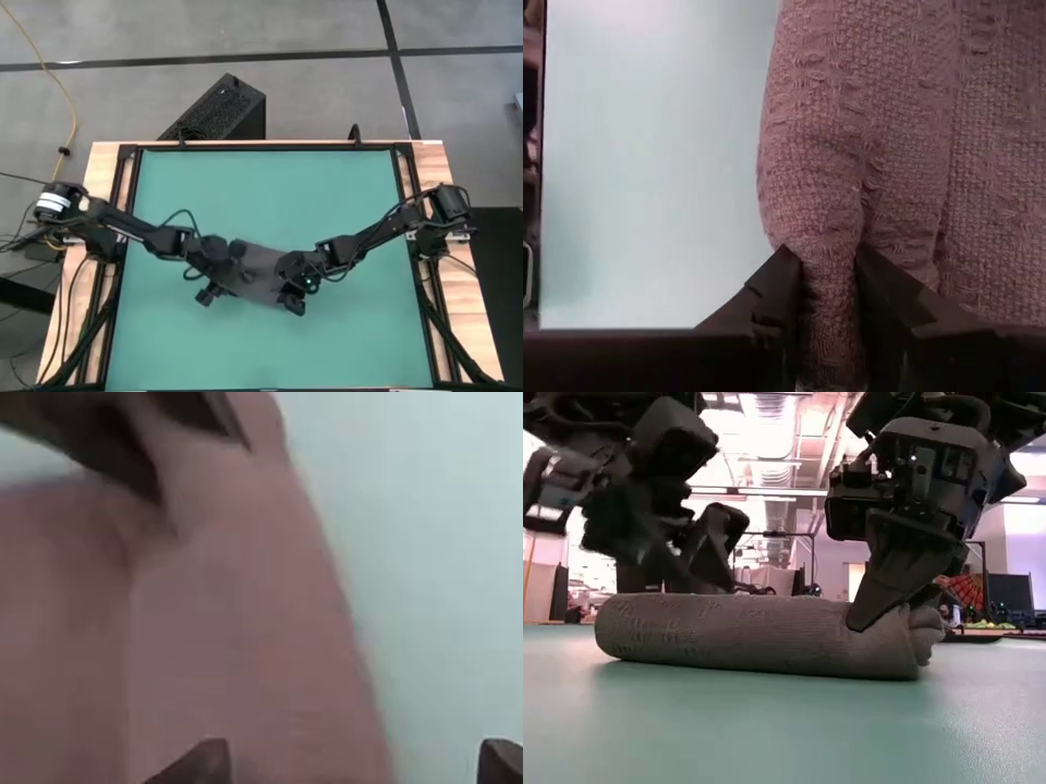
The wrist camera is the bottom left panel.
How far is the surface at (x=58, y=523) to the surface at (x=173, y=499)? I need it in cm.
4.5 cm
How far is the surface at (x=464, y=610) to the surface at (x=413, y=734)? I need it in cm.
4.5 cm
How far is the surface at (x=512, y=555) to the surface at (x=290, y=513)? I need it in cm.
7.3 cm
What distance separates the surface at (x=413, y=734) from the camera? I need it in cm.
17.6 cm
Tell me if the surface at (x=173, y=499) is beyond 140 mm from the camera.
Yep
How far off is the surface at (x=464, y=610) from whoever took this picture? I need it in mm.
198 mm
